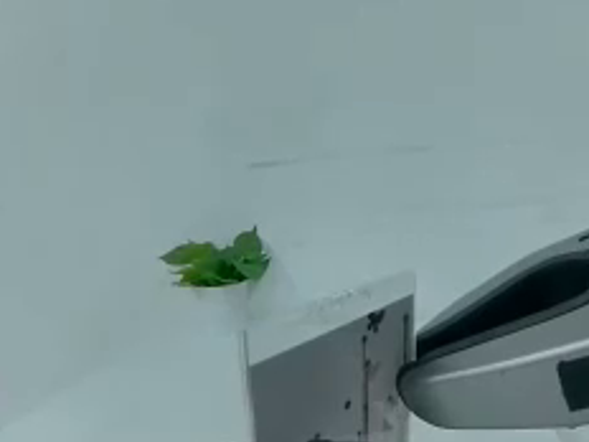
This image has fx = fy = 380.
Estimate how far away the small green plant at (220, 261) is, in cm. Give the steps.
True size ≈ 17.2 cm
Endpoints: (174, 270), (268, 252)
Size in pixels = √((268 - 174)² + (270 - 252)²) = 96 px
Distance from the camera = focal length · true size / size in pixels = 380 · 17.2 / 96 = 68.1 cm
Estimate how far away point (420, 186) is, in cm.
64.0
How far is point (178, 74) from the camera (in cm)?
68.1
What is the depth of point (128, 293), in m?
0.776
